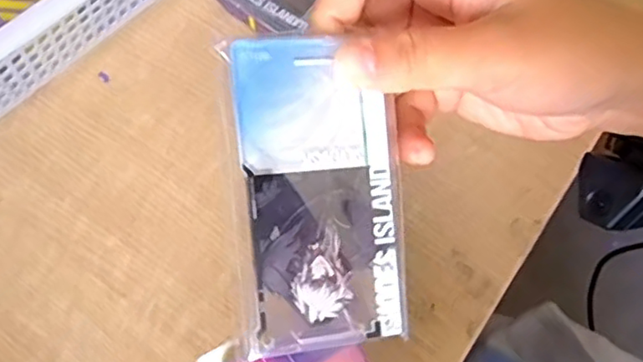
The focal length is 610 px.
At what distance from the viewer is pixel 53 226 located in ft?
1.319

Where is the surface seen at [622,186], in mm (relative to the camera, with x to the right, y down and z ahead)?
(128, 3, 264)

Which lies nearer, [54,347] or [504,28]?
[504,28]

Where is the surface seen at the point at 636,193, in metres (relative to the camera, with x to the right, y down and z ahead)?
(0.133, 0.005, 0.261)

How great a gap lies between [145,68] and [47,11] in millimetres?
75

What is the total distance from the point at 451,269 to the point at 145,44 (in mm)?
277

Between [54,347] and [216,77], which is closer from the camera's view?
[54,347]

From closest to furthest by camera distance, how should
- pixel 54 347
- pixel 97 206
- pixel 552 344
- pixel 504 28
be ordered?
pixel 504 28 → pixel 54 347 → pixel 97 206 → pixel 552 344

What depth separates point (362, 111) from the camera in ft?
0.670

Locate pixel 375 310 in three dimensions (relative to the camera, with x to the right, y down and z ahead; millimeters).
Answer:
(18, 44, 207)

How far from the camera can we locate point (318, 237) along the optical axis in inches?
7.95

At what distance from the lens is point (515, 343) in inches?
22.25

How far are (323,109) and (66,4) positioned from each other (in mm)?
300

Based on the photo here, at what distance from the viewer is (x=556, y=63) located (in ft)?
0.625

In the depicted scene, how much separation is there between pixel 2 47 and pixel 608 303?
112.3cm

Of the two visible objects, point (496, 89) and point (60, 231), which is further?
point (60, 231)

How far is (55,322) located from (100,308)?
2.8cm

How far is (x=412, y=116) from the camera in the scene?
227 millimetres

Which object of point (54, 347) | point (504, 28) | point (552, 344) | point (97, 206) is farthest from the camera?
point (552, 344)

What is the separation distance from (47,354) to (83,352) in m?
0.022

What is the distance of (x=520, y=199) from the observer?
0.433 metres

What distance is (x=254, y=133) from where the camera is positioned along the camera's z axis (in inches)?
7.65

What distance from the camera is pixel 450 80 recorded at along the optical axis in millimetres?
192
